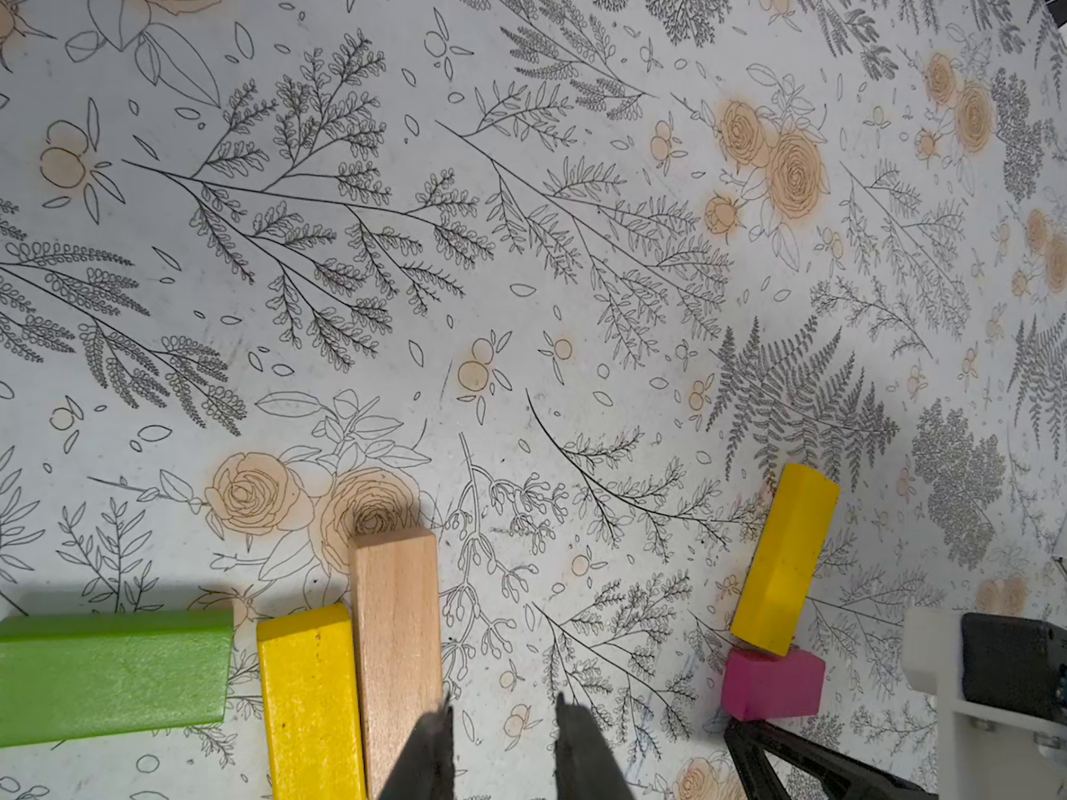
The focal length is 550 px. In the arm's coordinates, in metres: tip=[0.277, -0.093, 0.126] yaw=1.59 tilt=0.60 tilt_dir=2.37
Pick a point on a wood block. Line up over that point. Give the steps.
Wood block: pixel (398, 640)
Spot straight below the gripper: (363, 560)
Gap right in the picture ≈ 0.012 m
Gap up in the picture ≈ -0.029 m
Picture right, in the arm's axes = (cos(yaw), sin(yaw)) = (cos(1.59), sin(1.59)) = (-0.019, 1.000)
Picture up, in the arm's axes = (-sin(yaw), cos(yaw)) = (-1.000, -0.019)
Move = gap right × picture right + gap up × picture up = 0.012 × (-0.019, 1.000) + (-0.029) × (-1.000, -0.019) = (0.029, 0.013) m
Target = tip + move = (0.277, -0.093) + (0.029, 0.013) = (0.306, -0.080) m
Distance to move = √(0.029² + 0.013²) = 0.032 m
Lined up before the move (within 0.02 m)? 0.032 ≥ 0.02, so no
